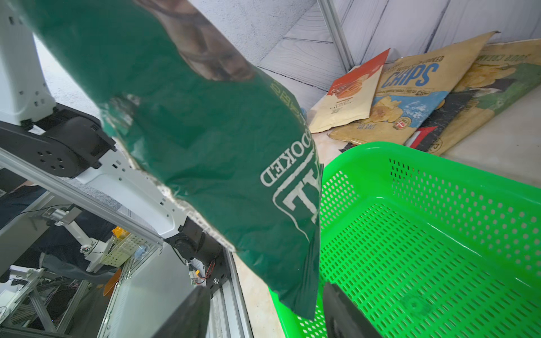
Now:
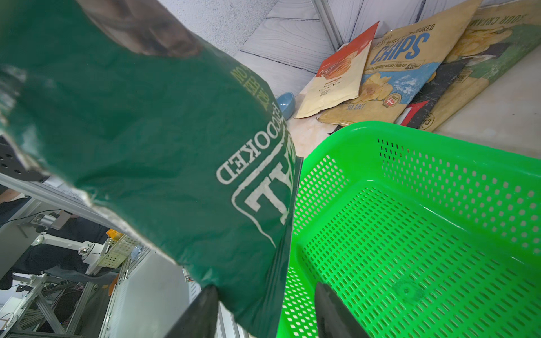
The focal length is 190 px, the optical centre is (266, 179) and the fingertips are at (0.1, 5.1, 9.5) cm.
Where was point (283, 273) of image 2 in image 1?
[315, 265]
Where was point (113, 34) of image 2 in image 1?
[194, 66]
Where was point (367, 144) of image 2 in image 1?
[378, 162]
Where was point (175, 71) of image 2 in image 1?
[234, 92]
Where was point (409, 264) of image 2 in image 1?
[417, 279]
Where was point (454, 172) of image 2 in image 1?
[462, 195]
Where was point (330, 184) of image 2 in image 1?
[341, 198]
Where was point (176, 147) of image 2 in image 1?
[232, 154]
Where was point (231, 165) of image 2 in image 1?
[272, 170]
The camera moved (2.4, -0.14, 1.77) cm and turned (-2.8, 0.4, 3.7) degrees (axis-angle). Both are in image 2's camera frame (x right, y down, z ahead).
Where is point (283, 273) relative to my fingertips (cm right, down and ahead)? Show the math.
In image 1: (315, 265)
Lens distortion: small
Without the rotation = (315, 265) rotated by (2.8, -0.4, -3.7) degrees = (318, 251)
Disparity in x = 318 - 283 = 35 px
Pixels from centre = 318 - 266 = 52 px
Depth = (focal length × move right - pixels from centre × move ahead) / disparity = (190 × 2.4 - 52 × 1.77) / 35 = (456 - 92.04) / 35 = 363.96 / 35 = 10.4 cm
Right of the camera ≈ 0.9 cm
Down from the camera ≈ 4.8 cm
Offset = (right, down, depth) - fingertips = (0.9, 4.8, 10.4) - (0.1, 5.1, 9.5) = (0.8, -0.3, 0.9) cm
If I closed now, would that point be between the fingertips? maybe
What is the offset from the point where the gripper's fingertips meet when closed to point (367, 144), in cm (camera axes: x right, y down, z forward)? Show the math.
In image 1: (378, 162)
Lens distortion: small
Without the rotation = (378, 162) rotated by (2.8, -0.4, -3.7) degrees = (375, 145)
Disparity in x = 375 - 367 = 8 px, too small to triangulate
Depth ≈ 28.9 cm
Right of the camera ≈ 15.4 cm
Down from the camera ≈ -5.1 cm
Offset = (right, down, depth) - fingertips = (15.4, -5.1, 28.9) - (0.1, 5.1, 9.5) = (15.3, -10.2, 19.4) cm
If I closed now, would that point be between the fingertips? no
